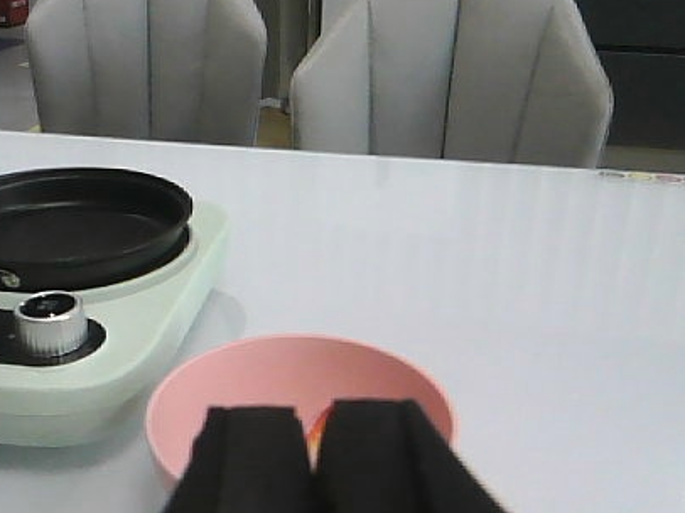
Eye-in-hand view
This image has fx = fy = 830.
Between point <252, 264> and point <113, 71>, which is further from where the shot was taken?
Point <113, 71>
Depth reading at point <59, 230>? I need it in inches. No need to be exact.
~21 inches
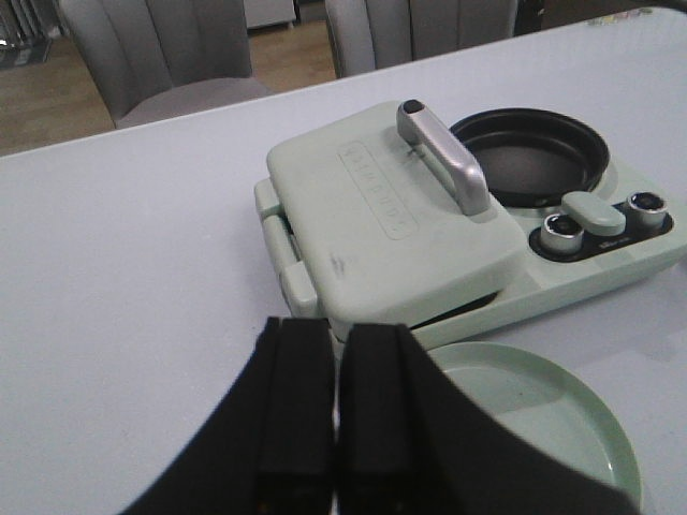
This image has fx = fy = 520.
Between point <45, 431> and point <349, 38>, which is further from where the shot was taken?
Point <349, 38>
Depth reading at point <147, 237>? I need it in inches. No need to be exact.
~24 inches
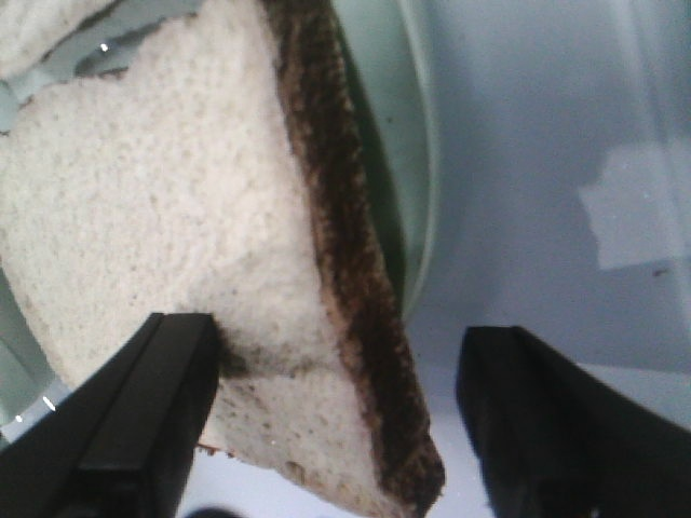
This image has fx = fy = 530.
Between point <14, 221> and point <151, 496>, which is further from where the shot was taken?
Point <14, 221>
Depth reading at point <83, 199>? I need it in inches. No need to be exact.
~5 inches
